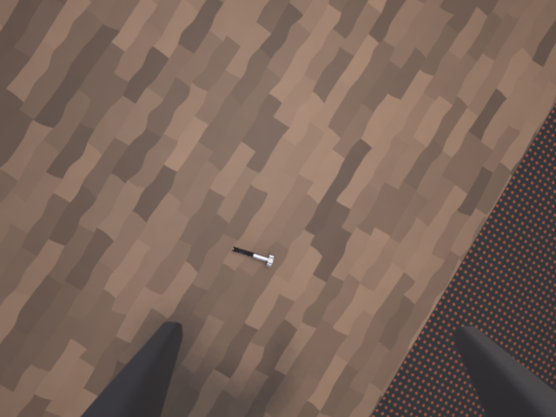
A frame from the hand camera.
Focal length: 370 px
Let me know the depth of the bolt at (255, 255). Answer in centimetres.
About 31.8 centimetres

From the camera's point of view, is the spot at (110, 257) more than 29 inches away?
No

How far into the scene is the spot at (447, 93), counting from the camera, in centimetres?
About 34.8 centimetres

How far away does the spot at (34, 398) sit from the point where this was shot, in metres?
About 0.303 metres

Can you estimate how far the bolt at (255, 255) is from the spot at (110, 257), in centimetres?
About 12.2 centimetres

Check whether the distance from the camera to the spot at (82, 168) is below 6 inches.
No

